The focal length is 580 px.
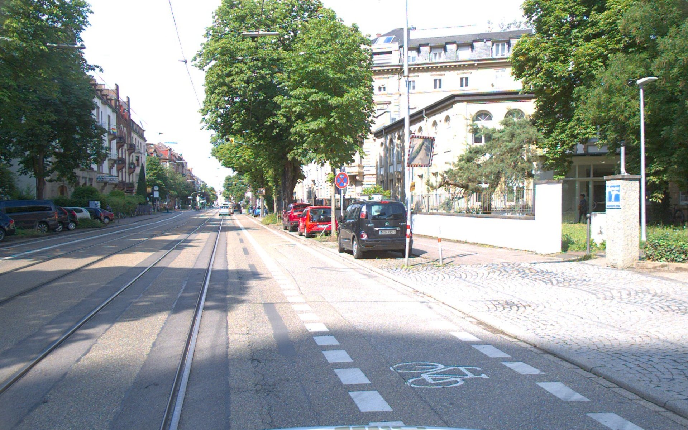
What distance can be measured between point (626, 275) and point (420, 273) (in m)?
4.42

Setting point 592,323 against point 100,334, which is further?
point 592,323

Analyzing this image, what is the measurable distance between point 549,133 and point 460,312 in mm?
24135

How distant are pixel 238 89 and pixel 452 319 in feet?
96.6

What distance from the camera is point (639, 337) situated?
7.25m

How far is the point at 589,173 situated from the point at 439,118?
1130cm

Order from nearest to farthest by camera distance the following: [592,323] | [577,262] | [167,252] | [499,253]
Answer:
1. [592,323]
2. [577,262]
3. [499,253]
4. [167,252]

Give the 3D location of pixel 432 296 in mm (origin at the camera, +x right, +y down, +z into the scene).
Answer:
(1532, 1492, 10655)

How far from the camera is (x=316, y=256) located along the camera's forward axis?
18313 millimetres

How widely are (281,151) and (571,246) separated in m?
26.8

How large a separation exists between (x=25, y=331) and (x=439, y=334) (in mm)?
5142

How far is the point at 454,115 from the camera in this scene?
37727 millimetres

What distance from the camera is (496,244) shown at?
740 inches

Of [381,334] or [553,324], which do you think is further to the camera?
[553,324]

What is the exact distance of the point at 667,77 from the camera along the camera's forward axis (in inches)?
695

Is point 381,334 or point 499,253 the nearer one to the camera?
point 381,334

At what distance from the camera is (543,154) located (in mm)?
29130

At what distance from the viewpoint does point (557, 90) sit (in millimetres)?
27260

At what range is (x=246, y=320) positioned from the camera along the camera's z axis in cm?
797

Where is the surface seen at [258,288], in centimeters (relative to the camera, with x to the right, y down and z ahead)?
(-175, 140, 1108)

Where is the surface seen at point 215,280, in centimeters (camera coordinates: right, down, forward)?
(-287, 139, 1234)

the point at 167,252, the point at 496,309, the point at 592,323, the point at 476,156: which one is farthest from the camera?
the point at 476,156

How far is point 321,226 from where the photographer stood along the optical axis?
2818 cm
